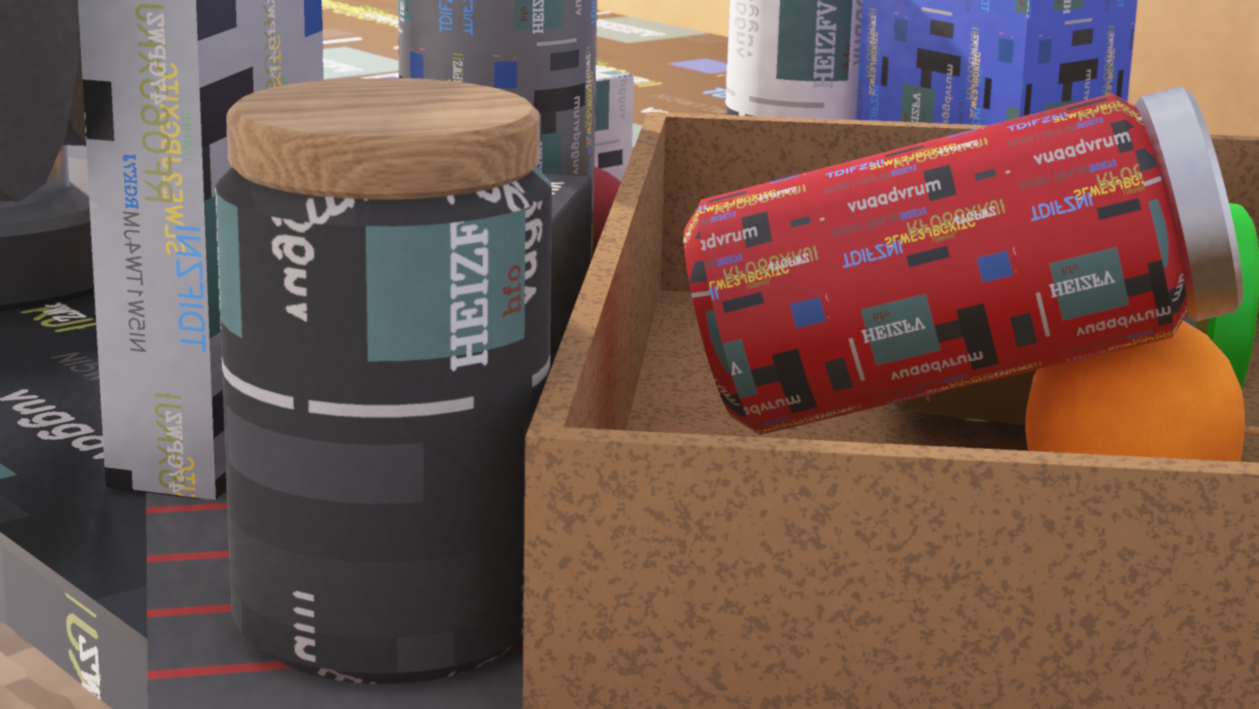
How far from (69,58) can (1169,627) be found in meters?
0.37

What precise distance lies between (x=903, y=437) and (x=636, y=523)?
9.03 inches

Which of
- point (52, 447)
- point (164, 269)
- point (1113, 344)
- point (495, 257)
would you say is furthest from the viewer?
point (52, 447)

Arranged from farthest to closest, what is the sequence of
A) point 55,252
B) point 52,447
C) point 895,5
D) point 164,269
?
point 895,5
point 55,252
point 52,447
point 164,269

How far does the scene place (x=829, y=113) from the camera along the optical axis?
0.92 metres

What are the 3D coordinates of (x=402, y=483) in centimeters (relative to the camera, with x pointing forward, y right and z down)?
(50.4, -5.5, 3.1)

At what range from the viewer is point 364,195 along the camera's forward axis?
486 millimetres

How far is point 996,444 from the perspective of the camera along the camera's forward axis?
0.69m

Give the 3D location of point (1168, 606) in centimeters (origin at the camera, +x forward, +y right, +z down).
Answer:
(48.3, 12.4, 5.8)

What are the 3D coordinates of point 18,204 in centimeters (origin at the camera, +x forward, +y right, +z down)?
(83.7, -24.4, -6.0)

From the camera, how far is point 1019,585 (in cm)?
48.4

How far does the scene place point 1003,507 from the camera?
1.571 ft

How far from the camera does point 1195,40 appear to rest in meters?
1.19

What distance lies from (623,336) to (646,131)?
16.1 centimetres

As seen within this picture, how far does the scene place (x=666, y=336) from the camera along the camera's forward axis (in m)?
0.80

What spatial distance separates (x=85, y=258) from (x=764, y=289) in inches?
14.53

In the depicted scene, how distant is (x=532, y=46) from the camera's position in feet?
2.53

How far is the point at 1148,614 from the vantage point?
484 mm

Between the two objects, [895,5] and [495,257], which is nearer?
[495,257]

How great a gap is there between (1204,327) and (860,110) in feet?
0.95

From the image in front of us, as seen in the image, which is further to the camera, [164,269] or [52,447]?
[52,447]

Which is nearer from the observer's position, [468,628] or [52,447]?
[468,628]

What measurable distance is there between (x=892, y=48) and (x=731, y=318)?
14.23 inches
